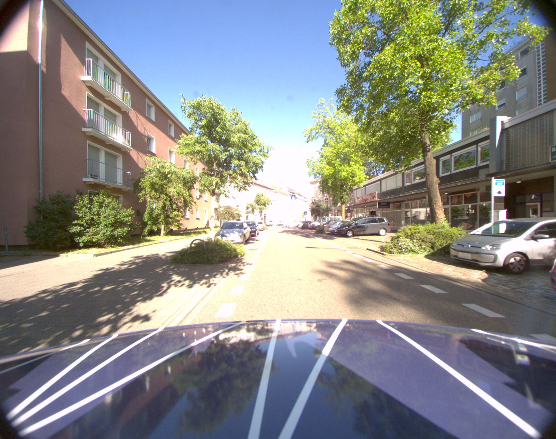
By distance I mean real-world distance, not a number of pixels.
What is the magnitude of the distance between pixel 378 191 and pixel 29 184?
30.7 metres

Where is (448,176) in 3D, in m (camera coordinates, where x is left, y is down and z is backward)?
(-13.70, -3.69, -15.81)

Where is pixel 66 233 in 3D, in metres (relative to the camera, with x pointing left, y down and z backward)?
(9.18, 0.52, -8.42)

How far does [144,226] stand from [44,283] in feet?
35.6

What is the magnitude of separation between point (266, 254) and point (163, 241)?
8.13 m

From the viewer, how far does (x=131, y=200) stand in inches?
568

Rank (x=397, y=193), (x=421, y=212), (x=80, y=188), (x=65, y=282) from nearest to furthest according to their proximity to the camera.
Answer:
(x=65, y=282), (x=80, y=188), (x=421, y=212), (x=397, y=193)

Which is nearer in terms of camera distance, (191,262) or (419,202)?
(191,262)

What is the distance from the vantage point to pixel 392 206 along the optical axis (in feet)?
77.6

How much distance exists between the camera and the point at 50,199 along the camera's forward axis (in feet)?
28.0

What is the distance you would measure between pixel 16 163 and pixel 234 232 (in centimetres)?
969

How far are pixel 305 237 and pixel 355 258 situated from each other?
9296mm

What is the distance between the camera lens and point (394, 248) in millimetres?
8927

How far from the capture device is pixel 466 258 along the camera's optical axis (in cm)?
590

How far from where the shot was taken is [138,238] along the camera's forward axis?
1417 centimetres

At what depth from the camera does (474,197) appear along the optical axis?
1376cm

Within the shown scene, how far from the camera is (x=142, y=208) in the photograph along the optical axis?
15580 millimetres

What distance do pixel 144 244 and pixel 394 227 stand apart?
968 inches

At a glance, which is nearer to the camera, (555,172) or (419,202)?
(555,172)

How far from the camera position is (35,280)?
5.41 m

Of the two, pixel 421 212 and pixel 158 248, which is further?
pixel 421 212

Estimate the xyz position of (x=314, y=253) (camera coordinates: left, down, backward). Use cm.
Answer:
(-170, 153, -951)

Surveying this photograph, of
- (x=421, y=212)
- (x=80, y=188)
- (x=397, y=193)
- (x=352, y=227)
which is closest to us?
(x=80, y=188)
